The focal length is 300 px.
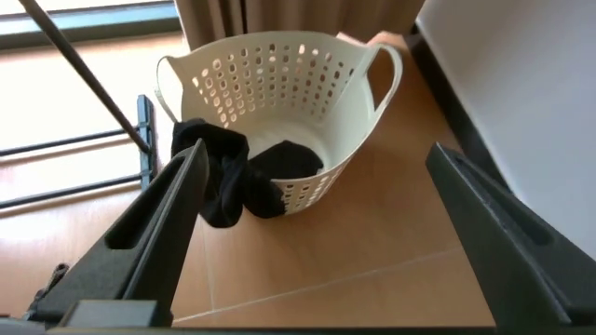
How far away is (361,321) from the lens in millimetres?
716

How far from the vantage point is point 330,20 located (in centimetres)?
97.6

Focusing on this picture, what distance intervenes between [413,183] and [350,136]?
0.959 ft

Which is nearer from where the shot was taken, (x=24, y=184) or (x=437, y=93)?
(x=24, y=184)

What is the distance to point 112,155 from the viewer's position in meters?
0.86

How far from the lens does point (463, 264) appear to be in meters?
0.79

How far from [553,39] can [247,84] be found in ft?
2.30

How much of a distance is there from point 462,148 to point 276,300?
71.7cm

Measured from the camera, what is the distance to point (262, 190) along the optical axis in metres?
0.50

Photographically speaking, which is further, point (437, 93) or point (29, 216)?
point (437, 93)

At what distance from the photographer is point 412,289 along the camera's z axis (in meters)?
0.76

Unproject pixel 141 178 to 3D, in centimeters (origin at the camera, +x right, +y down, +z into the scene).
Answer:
(-43.0, 3.2, 82.4)

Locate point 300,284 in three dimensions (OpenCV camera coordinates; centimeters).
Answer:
(0.4, 29.0, 74.4)

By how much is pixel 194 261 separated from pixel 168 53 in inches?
28.32

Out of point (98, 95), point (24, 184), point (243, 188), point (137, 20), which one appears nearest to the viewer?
point (243, 188)

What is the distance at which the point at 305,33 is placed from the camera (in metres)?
0.69

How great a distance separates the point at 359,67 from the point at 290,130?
31.4 cm

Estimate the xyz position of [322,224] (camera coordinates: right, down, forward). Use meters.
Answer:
(0.065, 0.156, 0.814)

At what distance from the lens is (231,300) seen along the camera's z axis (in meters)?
0.72

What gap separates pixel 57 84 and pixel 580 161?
143.7cm

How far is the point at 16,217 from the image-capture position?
771mm

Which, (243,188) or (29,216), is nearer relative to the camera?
(243,188)

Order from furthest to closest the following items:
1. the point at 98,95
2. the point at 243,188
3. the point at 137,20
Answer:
the point at 137,20
the point at 98,95
the point at 243,188
